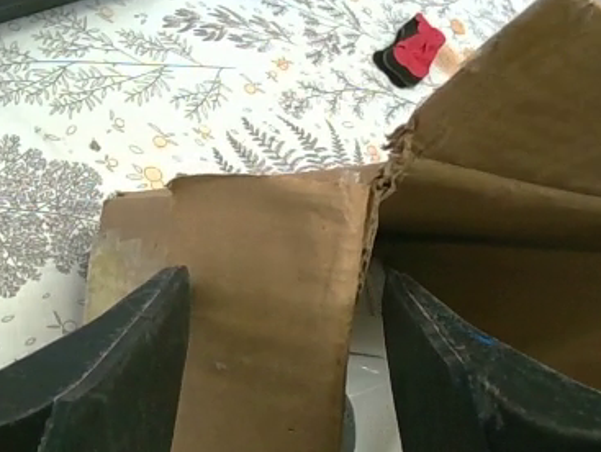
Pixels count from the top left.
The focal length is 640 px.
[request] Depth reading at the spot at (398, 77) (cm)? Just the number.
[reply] 53.7
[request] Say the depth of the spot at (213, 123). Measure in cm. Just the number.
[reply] 42.0
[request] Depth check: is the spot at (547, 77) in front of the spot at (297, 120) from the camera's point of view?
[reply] Yep
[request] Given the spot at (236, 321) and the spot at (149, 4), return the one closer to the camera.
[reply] spot at (236, 321)
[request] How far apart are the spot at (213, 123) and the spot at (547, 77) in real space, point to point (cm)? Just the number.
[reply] 31.7
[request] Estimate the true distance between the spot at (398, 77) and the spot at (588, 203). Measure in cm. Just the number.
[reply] 37.4
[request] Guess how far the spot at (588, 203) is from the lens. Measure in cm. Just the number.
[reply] 18.2
